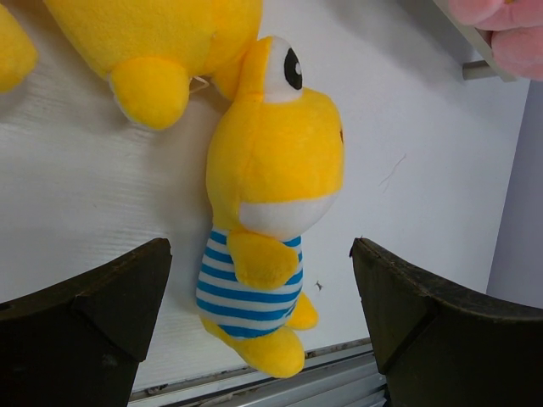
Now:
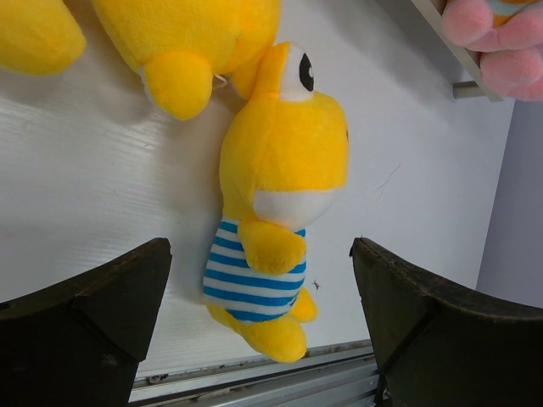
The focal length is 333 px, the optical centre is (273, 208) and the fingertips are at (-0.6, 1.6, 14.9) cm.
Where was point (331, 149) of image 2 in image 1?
[322, 153]
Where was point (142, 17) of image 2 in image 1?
[100, 21]
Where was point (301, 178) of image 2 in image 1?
[290, 187]
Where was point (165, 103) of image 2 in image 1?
[136, 113]
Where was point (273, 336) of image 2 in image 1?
[268, 351]
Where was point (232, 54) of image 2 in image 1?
[209, 54]
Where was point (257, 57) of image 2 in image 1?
[239, 54]
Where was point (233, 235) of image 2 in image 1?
[223, 246]
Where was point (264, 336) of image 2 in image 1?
[259, 352]
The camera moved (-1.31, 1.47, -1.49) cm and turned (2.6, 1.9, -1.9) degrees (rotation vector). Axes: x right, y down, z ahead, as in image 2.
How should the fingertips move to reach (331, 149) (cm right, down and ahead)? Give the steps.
In image 1: (322, 153)
Lens distortion: small
Without the rotation = (322, 153) rotated by (-2.6, -1.9, 1.9) degrees = (312, 170)
Shift in y = 170 − 149 = 21 px
Pixels from centre = 170 − 208 = -38 px
Depth = (focal length × move down − pixels from centre × move ahead) / shift = (333 × 1.47 − (-38) × (-1.49)) / 21 = (489.51 − 56.62) / 21 = 432.89 / 21 = 20.6 cm
Right of the camera = (x − centre x) × depth / focal length = (331 − 273) × 20.6 / 333 = 3.6 cm
Down from the camera = (y − centre y) × depth / focal length = (149 − 208) × 20.6 / 333 = -3.6 cm
From the fingertips = (right, down, depth) − fingertips = (3.6, -3.6, 20.6) − (-0.6, 1.6, 14.9) = (4.2, -5.2, 5.7) cm
Is that point where the fingertips would close? no
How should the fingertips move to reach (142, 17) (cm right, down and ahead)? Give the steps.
In image 1: (100, 21)
Lens distortion: small
Without the rotation = (100, 21) rotated by (-2.6, -1.9, 1.9) degrees = (96, 32)
Shift in x = 96 − 142 = -46 px
Pixels from centre = 96 − 273 = -177 px
Depth = (focal length × move right − pixels from centre × move ahead) / shift = (333 × (-1.31) − (-177) × (-1.49)) / (-46) = (-436.23 − 263.73) / (-46) = -699.96 / (-46) = 15.2 cm
Right of the camera = (x − centre x) × depth / focal length = (142 − 273) × 15.2 / 333 = -6.0 cm
Down from the camera = (y − centre y) × depth / focal length = (17 − 208) × 15.2 / 333 = -8.7 cm
From the fingertips = (right, down, depth) − fingertips = (-6.0, -8.7, 15.2) − (-0.6, 1.6, 14.9) = (-5.4, -10.3, 0.3) cm
Is that point where the fingertips would close? no
